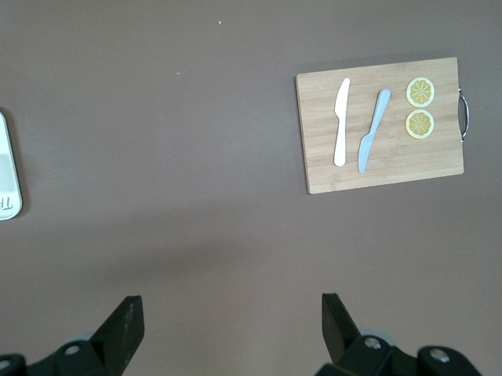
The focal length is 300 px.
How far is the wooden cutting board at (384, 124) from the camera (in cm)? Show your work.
Real size: about 32.7 cm
Edge pixels: (302, 134), (457, 117)
Apparent size = sqrt((457 - 302)^2 + (134 - 117)^2) = 156 px
Depth = focal length * real size / apparent size = 300 * 32.7 / 156 = 62.9 cm
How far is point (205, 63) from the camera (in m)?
0.589
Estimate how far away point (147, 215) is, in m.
0.607
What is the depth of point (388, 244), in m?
0.640
